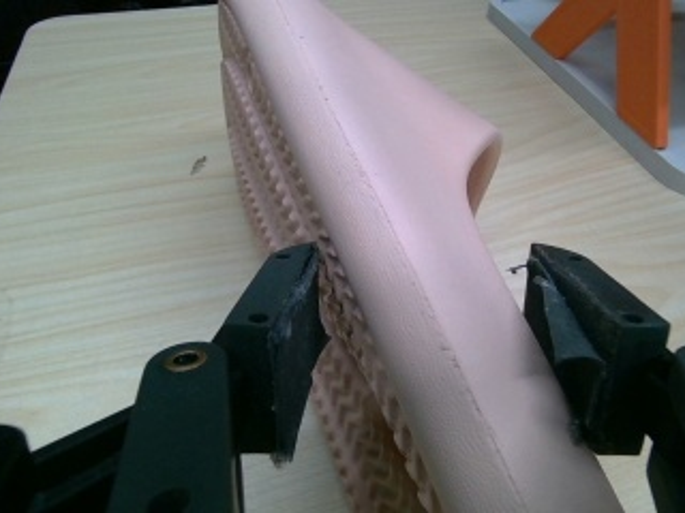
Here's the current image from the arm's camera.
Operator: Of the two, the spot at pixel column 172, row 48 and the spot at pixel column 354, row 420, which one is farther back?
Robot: The spot at pixel column 172, row 48
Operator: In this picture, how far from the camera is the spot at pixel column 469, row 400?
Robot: 0.074 m
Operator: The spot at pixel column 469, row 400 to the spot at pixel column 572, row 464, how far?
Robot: 0.019 m
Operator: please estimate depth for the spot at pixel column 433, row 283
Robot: 0.086 m
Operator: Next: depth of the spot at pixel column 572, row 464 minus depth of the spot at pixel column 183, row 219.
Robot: -0.159 m
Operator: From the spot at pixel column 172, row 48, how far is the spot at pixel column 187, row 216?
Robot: 0.184 m
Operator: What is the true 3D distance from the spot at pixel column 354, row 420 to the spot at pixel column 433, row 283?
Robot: 0.046 m
